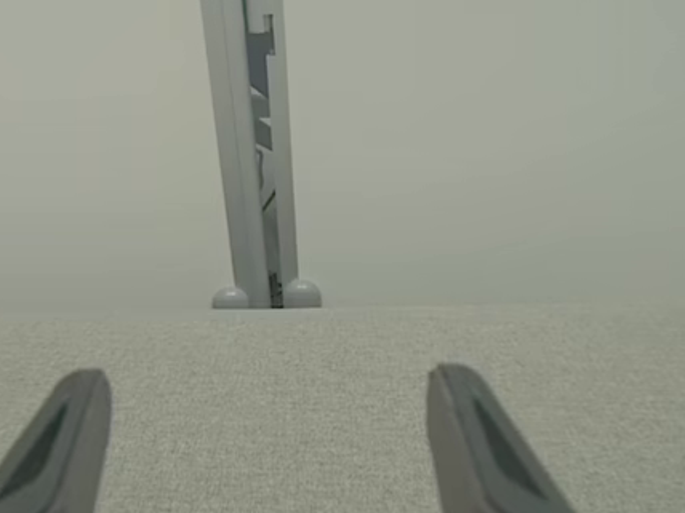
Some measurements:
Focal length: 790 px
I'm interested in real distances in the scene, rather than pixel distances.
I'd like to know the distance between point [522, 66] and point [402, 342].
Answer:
Around 37.5 cm
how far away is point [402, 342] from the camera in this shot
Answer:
Around 45.5 cm
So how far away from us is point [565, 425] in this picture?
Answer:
Around 37.2 cm
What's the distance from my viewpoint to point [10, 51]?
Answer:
Around 72.0 cm
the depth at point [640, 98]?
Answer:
Around 74.4 cm
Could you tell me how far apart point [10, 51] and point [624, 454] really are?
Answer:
Around 63.0 cm
